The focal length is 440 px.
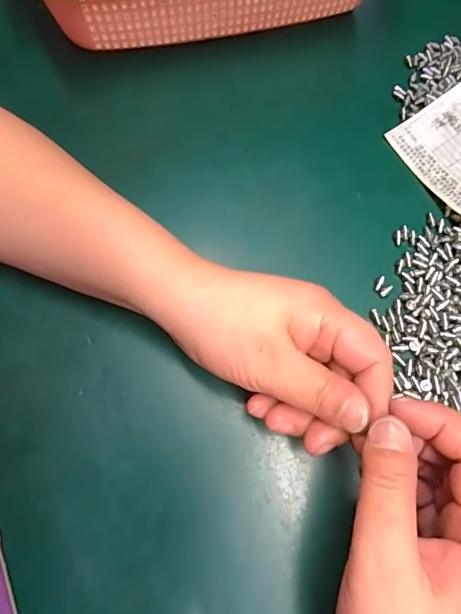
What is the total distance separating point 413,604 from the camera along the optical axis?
0.556 ft

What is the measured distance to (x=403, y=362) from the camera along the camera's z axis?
0.26 metres

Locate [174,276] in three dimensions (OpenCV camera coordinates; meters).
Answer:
(-0.026, -0.017, 0.215)

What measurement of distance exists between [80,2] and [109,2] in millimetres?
18

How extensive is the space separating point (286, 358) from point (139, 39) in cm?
26.2

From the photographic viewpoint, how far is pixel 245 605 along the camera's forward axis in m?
0.24

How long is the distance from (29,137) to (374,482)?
0.24 metres

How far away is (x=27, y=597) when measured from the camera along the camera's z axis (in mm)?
240

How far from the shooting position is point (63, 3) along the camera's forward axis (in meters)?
0.27

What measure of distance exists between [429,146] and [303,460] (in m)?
0.23

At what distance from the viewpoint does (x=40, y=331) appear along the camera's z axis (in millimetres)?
269

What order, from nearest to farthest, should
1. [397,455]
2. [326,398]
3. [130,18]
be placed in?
[397,455], [326,398], [130,18]

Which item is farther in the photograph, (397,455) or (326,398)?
(326,398)

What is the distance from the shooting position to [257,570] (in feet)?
0.79

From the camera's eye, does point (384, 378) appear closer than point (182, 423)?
Yes

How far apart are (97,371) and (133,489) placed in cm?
6.4

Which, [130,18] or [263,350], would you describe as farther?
[130,18]

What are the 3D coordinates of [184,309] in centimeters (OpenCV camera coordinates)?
(-2.0, -0.1, 21.2)

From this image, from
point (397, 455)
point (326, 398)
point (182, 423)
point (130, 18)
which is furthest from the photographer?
point (130, 18)

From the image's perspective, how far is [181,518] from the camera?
248mm

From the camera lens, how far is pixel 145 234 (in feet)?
0.75

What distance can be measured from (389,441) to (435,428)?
0.083 feet

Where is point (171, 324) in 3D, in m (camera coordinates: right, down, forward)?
(-0.027, 0.006, 0.219)
